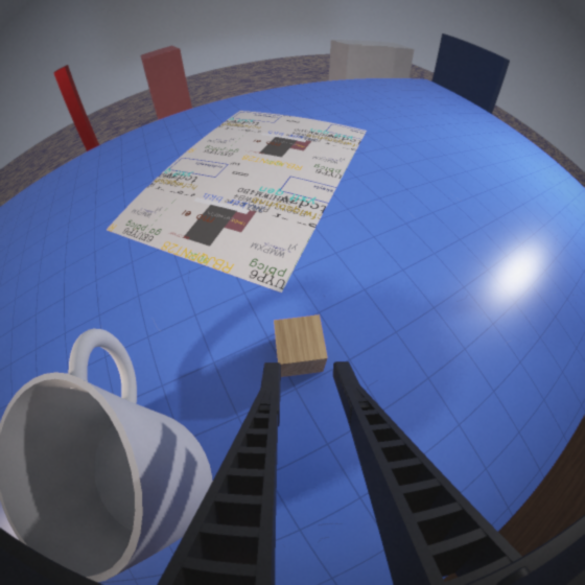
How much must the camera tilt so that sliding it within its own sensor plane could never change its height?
around 32 deg

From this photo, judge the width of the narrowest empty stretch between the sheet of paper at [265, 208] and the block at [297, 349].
around 0.036 metres

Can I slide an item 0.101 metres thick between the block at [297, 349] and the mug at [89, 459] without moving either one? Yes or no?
no

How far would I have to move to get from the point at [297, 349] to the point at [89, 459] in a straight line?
around 0.163 metres

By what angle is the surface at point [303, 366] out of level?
around 89 deg

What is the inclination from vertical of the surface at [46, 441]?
around 0 deg

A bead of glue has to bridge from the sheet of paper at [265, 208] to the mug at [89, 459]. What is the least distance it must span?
around 0.100 metres

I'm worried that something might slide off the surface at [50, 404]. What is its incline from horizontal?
around 90 deg

